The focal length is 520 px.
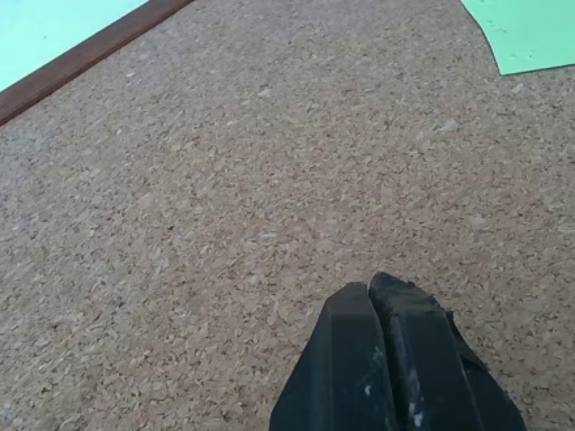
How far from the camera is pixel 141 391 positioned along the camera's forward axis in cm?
10.5

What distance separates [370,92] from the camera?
158mm

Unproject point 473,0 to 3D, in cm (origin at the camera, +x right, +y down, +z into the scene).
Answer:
(6.7, -7.7, 18.3)

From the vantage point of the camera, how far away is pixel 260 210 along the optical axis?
133 mm

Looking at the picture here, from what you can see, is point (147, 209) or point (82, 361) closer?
point (82, 361)

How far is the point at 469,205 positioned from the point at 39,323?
0.346 ft

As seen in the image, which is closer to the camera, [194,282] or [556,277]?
[556,277]

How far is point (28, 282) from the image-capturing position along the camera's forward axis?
0.134 metres

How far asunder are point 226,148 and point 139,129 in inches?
1.38

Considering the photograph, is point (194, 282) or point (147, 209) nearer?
point (194, 282)

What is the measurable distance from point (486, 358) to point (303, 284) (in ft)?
0.138

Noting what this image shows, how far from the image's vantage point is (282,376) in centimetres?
10.0

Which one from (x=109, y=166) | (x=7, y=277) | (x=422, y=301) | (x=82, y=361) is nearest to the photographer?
(x=422, y=301)

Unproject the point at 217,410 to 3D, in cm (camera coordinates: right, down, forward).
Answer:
(-1.4, 3.8, 9.8)

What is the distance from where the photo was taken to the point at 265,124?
15.8cm

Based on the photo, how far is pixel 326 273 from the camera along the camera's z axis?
115 mm

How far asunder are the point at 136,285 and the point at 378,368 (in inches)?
2.97

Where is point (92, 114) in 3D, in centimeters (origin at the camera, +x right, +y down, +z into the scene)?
(-6.7, -3.5, 18.4)

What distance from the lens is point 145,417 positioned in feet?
0.331

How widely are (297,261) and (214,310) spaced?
0.071 feet

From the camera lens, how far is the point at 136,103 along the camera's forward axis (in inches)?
7.17

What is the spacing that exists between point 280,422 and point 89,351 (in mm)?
64

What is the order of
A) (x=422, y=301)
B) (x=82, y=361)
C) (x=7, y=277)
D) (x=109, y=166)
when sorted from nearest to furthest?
(x=422, y=301) < (x=82, y=361) < (x=7, y=277) < (x=109, y=166)
